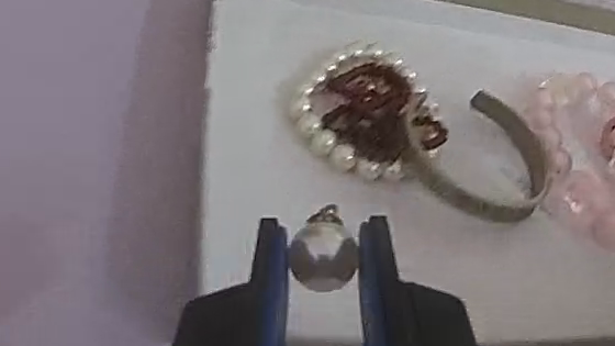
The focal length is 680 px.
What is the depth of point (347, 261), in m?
0.120
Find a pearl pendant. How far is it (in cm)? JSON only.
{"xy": [320, 258], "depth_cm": 11.9}
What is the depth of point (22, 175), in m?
0.214
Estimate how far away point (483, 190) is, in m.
0.260
